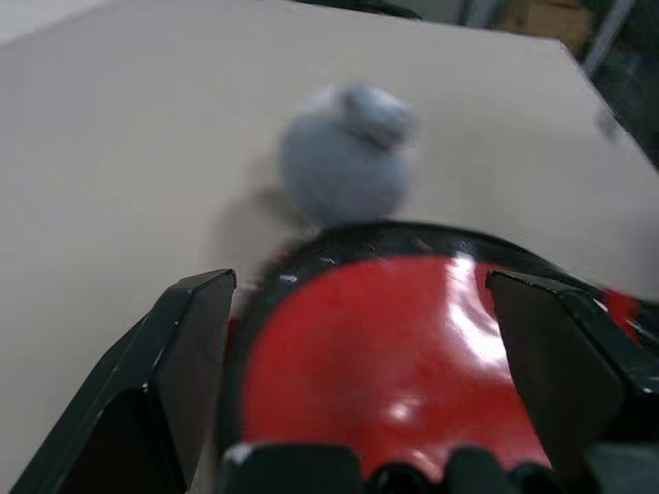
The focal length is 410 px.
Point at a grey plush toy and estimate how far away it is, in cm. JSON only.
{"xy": [344, 167], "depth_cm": 19.8}
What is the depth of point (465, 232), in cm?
22.2
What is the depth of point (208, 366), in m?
0.079
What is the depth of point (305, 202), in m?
0.216
